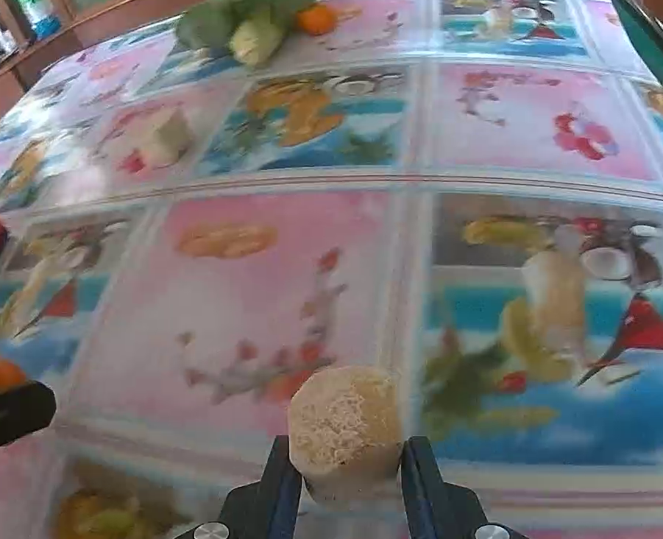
- depth of the point at <381, 90> relative to the point at <636, 165>, how much more
Roughly is fine.
- 8 cm
- How far away does the point at <129, 122> sit from the point where this was shot? Roughly is fine.
- 35 cm
- Depth of the point at <93, 469> from the viewer? Roughly is fine.
- 16 cm
- Quick one: depth of the point at <555, 520>? Roughly is fine.
- 11 cm
- Which is the closer of the two, the point at <631, 82> or the point at <341, 333>?
- the point at <341, 333>
- How far is the point at <636, 165> to the point at <381, 90>? Roughly is fine.
- 17 cm
- How far is the point at <93, 469> away from the point at <129, 122>? Roughly is fine.
- 29 cm
